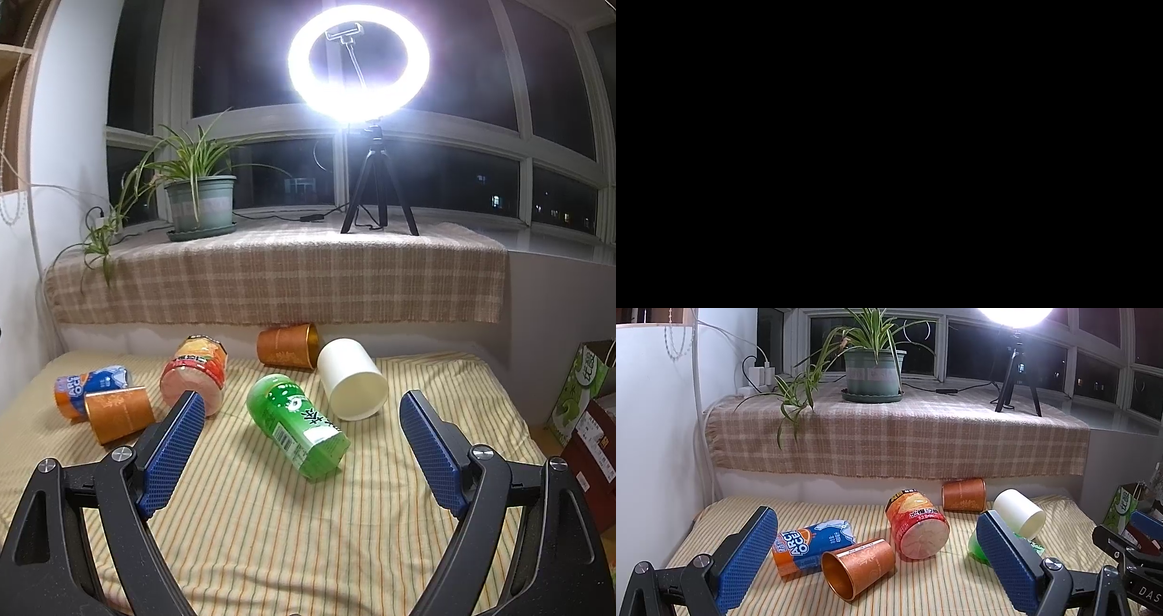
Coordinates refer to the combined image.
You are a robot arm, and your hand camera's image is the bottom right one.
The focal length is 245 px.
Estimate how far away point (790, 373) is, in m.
1.06
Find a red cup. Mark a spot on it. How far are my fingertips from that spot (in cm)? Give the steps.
Where the fingertips would meet: at (874, 507), depth ≈ 13.1 cm
Red cup: at (919, 526), depth ≈ 32.2 cm
Ahead = object depth - fingertip depth = 32.2 - 13.1 = 19.1 cm
Right of the fingertips ≈ 6.2 cm
Down from the fingertips ≈ 8.1 cm
Distance = sqrt(ahead^2 + right^2 + down^2) = sqrt(19.1^2 + 6.2^2 + 8.1^2) = 21.7 cm
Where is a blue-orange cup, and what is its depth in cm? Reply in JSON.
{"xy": [811, 544], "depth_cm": 30.3}
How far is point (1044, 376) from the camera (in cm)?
114.4
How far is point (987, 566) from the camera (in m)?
0.32
